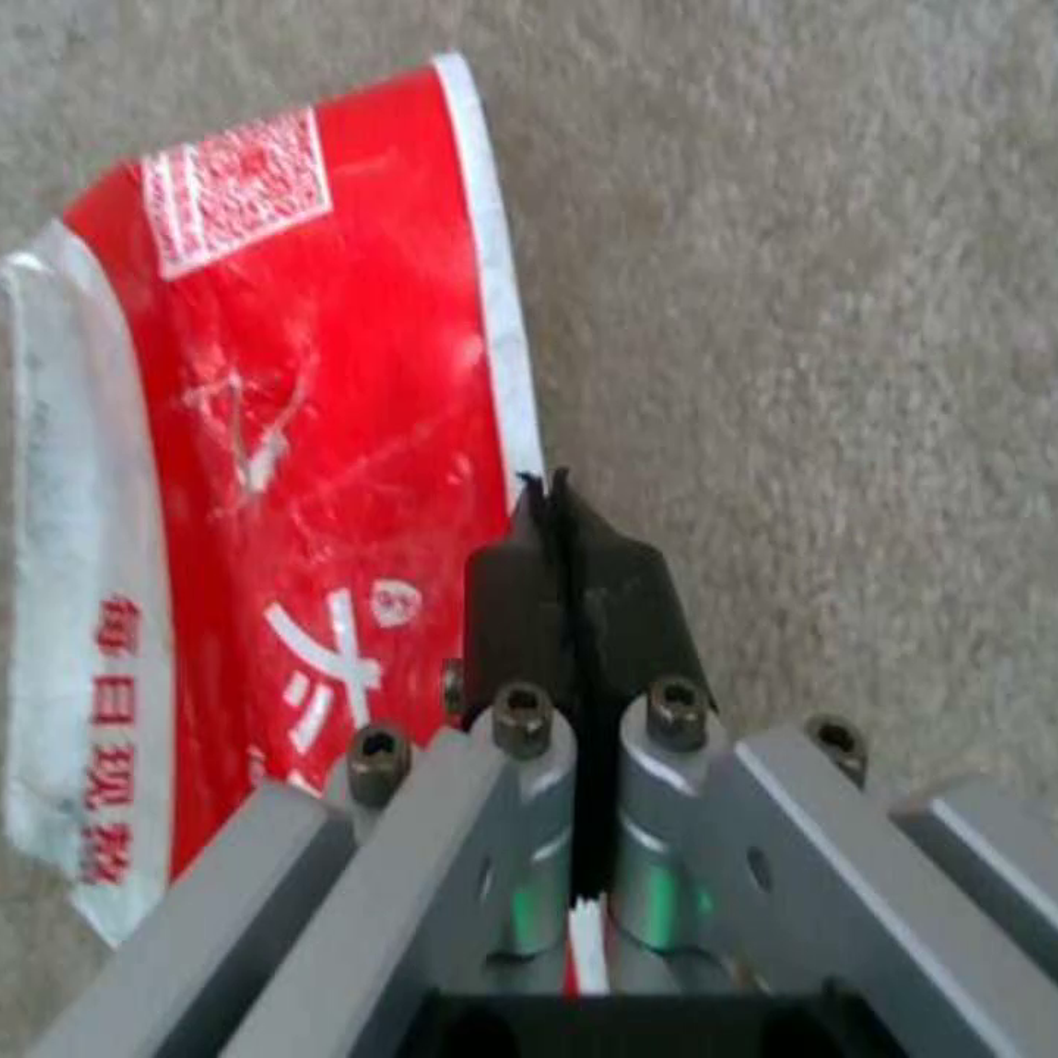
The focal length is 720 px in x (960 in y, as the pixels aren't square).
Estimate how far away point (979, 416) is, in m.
0.14
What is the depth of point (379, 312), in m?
0.14
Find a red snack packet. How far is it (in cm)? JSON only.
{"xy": [278, 435], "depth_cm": 14.2}
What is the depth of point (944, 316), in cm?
14.2
